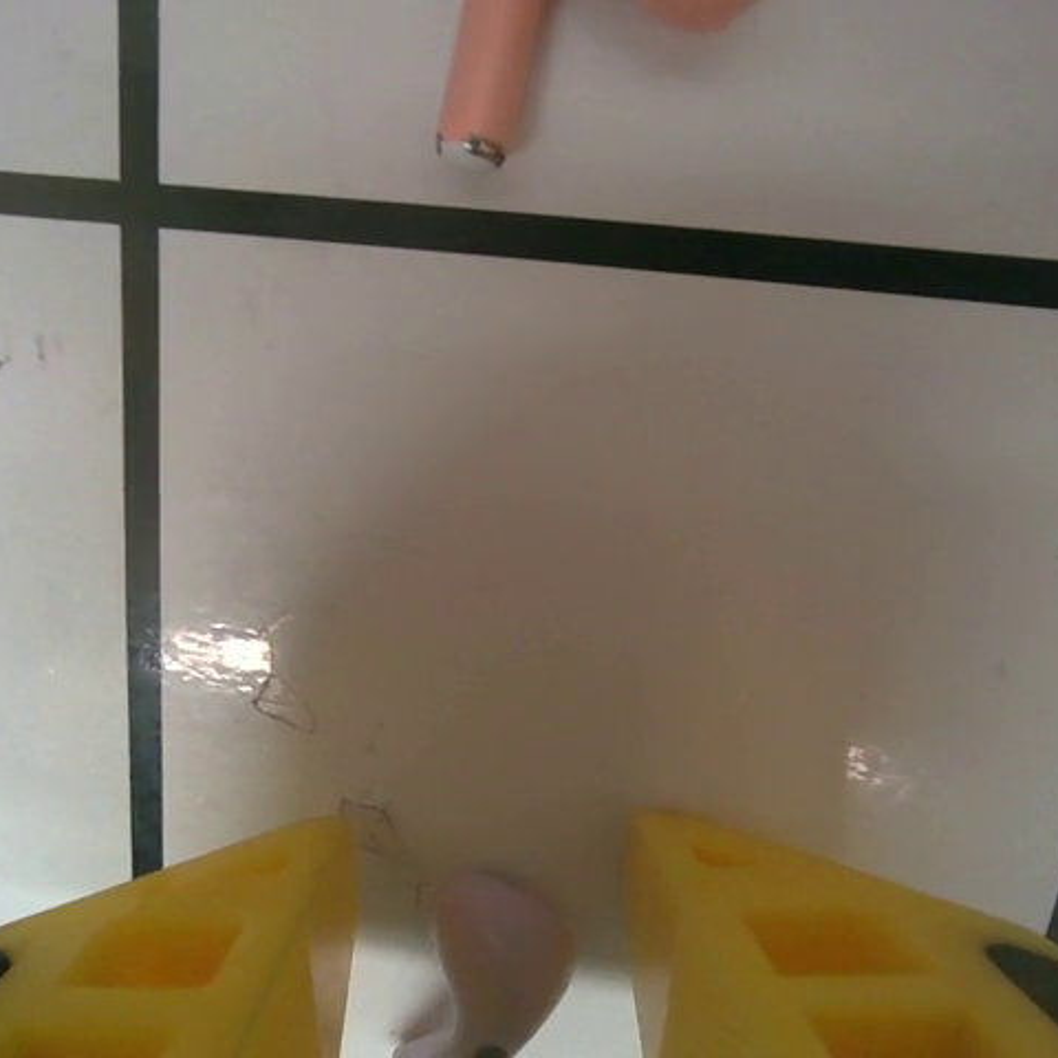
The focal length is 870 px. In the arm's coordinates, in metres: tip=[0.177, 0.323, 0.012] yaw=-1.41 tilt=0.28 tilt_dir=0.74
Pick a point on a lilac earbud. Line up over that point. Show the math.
Lilac earbud: pixel (505, 970)
Going straight down, the gripper lands at: (493, 847)
Offset right in the picture ≈ 0.002 m
Offset up in the picture ≈ -0.011 m
Picture right, in the arm's axes = (cos(yaw), sin(yaw)) = (cos(-1.41), sin(-1.41)) = (0.160, -0.987)
Picture up, in the arm's axes = (-sin(yaw), cos(yaw)) = (0.987, 0.160)
Move = offset right * picture right + offset up * picture up = 0.002 * (0.160, -0.987) + (-0.011) * (0.987, 0.160) = (-0.011, -0.004) m
Goal = tip + move = (0.177, 0.323) + (-0.011, -0.004) = (0.166, 0.319) m
Distance to move = sqrt((-0.011)^2 + (-0.004)^2) = 0.012 m
Already lined up (within 0.02 m)? 0.012 < 0.02, so yes
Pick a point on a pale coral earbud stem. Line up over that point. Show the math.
Pale coral earbud stem: pixel (490, 78)
Going straight down, the gripper lands at: (493, 847)
Offset right in the picture ≈ 0.002 m
Offset up in the picture ≈ 0.076 m
Picture right, in the arm's axes = (cos(yaw), sin(yaw)) = (cos(-1.41), sin(-1.41)) = (0.160, -0.987)
Picture up, in the arm's axes = (-sin(yaw), cos(yaw)) = (0.987, 0.160)
Move = offset right * picture right + offset up * picture up = 0.002 * (0.160, -0.987) + 0.076 * (0.987, 0.160) = (0.075, 0.010) m
Goal = tip + move = (0.177, 0.323) + (0.075, 0.010) = (0.252, 0.333) m
Distance to move = sqrt(0.075^2 + 0.010^2) = 0.076 m
Already lined up (within 0.02 m)? 0.076 >= 0.02, so no
